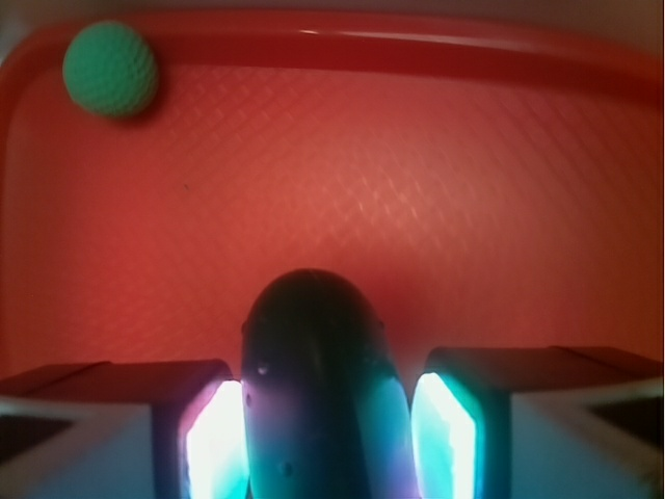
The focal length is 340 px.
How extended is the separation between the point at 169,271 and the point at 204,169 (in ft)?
0.17

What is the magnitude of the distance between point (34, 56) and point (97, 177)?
7.4 cm

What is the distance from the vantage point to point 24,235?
17.7cm

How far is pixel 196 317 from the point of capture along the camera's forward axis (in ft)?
0.55

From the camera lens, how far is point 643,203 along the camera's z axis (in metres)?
0.13

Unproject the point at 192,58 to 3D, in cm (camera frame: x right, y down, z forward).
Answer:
(-5.6, -8.9, 15.1)

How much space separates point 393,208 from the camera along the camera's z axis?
14.8 centimetres

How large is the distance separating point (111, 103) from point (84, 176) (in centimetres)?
5.1

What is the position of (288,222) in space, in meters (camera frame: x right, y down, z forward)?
(-0.012, -0.014, 0.156)

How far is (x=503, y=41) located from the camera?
126 millimetres

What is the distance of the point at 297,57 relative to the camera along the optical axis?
5.68 inches

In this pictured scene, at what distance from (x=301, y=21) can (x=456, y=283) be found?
0.416ft

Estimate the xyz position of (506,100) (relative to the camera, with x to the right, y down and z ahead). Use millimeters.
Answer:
(80, -64, 138)

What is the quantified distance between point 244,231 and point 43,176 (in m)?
0.12

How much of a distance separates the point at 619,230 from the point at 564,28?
0.09 m

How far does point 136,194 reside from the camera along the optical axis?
6.49 inches

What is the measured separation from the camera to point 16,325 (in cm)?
18.1

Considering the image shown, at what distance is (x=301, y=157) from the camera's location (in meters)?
0.15
